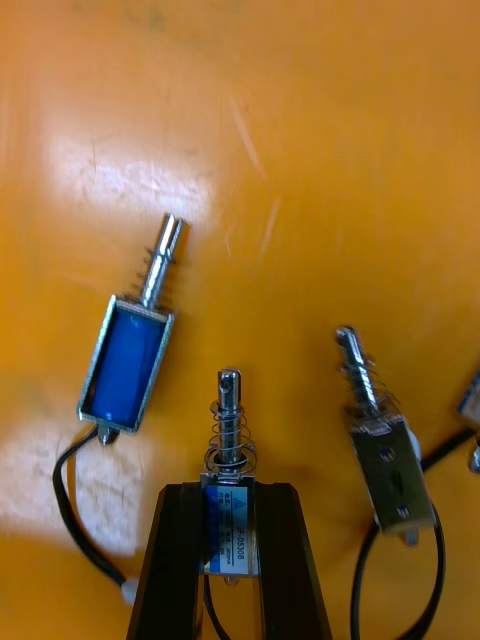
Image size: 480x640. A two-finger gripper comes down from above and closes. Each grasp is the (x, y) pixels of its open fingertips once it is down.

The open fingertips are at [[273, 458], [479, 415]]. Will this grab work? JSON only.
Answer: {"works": false, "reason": "blocked"}

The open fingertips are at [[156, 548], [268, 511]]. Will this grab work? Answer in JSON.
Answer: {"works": false, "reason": "misses"}

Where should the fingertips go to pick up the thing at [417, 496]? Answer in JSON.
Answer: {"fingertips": [[284, 401], [464, 513]]}

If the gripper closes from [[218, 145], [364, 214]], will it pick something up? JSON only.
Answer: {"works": false, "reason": "misses"}

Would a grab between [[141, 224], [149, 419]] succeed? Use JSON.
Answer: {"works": false, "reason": "too_narrow"}

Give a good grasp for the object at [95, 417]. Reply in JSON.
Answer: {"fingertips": [[74, 304], [215, 355]]}

